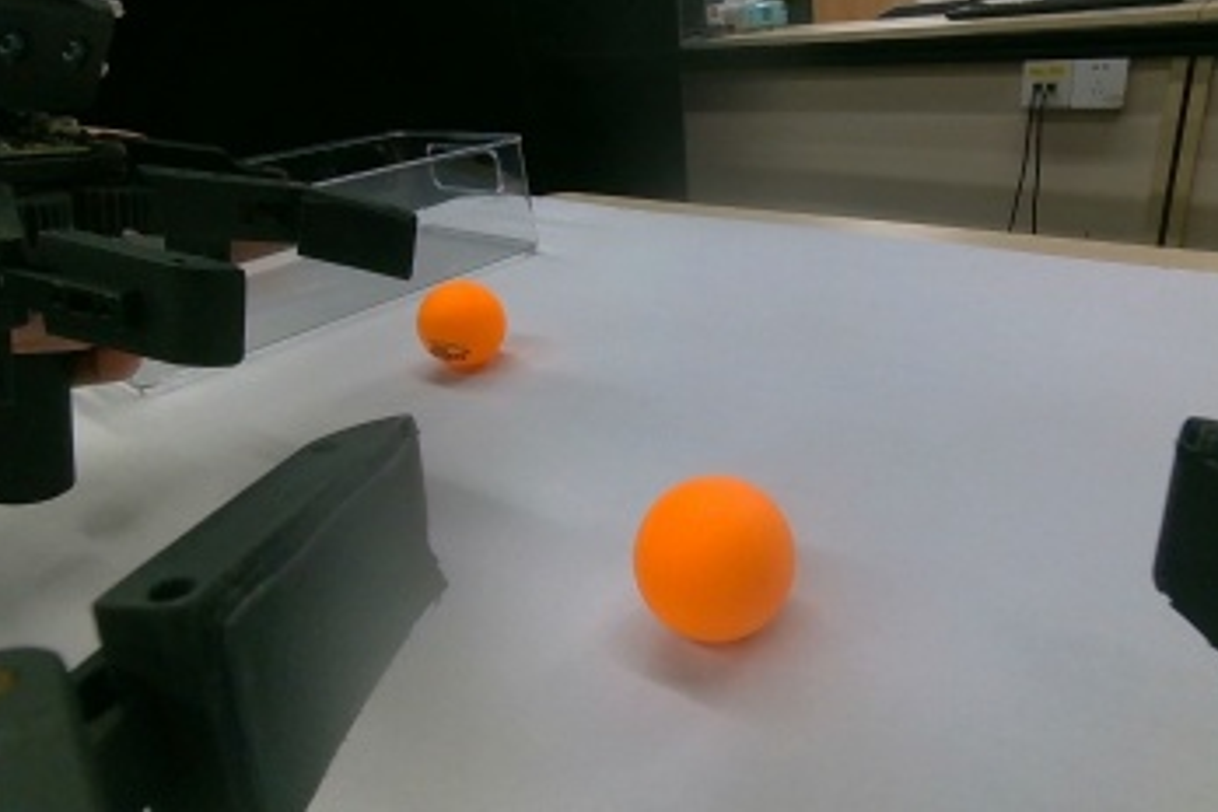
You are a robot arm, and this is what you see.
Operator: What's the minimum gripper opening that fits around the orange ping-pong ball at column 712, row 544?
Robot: 36 mm or so.
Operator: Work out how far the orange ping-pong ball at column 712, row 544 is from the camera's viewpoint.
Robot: Its depth is about 170 mm.
